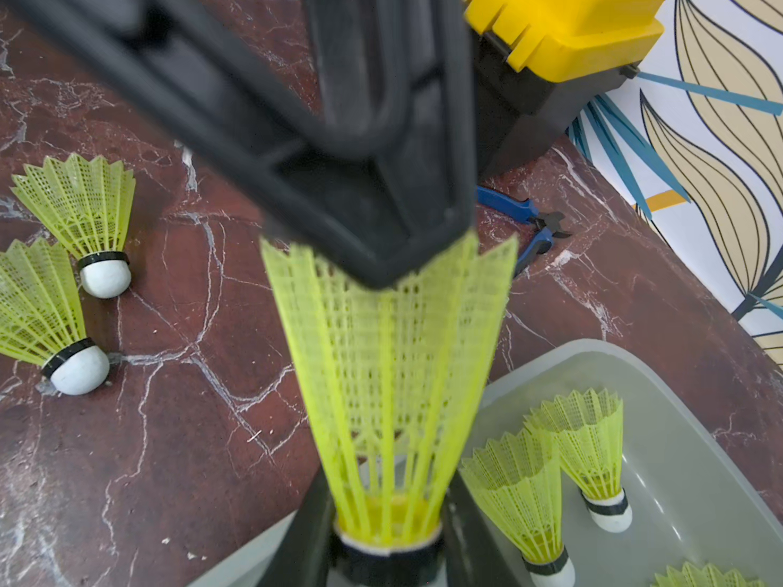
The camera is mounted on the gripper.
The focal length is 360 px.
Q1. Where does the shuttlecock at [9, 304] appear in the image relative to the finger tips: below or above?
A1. above

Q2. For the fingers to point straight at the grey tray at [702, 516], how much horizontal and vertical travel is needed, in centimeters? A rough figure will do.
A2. 22 right; 16 down

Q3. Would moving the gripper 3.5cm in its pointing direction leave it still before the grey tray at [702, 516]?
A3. yes

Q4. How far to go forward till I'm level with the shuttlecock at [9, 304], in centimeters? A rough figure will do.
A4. 9

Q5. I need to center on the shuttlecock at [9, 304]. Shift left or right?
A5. left

